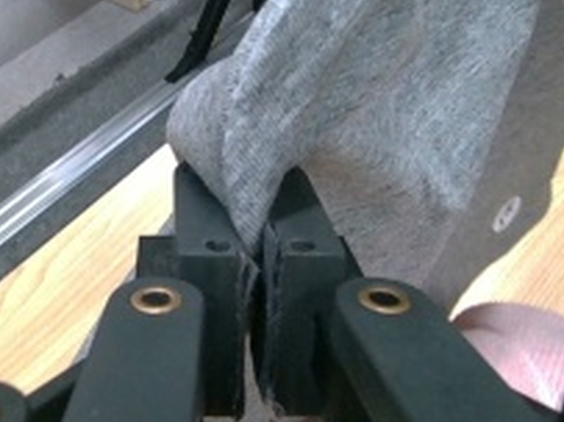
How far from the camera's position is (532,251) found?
0.420 metres

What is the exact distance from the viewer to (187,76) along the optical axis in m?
1.451

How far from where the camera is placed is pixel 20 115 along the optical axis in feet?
4.470

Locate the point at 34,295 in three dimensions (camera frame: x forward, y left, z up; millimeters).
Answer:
(398, 170, -59)

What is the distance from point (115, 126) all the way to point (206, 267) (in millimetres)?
1324

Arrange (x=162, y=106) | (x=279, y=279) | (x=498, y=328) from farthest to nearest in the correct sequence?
(x=162, y=106)
(x=498, y=328)
(x=279, y=279)

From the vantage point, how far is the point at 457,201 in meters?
0.167

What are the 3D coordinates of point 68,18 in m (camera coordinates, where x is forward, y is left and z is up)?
(1.603, 0.603, 0.547)

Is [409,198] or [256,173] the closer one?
[256,173]

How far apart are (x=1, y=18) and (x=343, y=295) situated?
6.024 ft

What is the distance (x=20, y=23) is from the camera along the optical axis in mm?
1599

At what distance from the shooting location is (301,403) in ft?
0.285

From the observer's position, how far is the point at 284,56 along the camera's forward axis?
3.60 inches

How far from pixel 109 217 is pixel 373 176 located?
1.102 feet

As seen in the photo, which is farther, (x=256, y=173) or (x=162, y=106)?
(x=162, y=106)

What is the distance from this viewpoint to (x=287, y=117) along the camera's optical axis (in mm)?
95

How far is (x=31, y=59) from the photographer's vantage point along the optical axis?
149.7cm

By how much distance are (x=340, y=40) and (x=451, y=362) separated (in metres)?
0.051

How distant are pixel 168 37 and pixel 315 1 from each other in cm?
153.8

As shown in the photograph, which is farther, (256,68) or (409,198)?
(409,198)

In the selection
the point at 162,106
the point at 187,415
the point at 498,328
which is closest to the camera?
the point at 187,415

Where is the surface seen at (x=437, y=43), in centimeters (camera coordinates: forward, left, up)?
(14.0, -3.4, 3.8)

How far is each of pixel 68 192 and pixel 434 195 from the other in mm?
1174
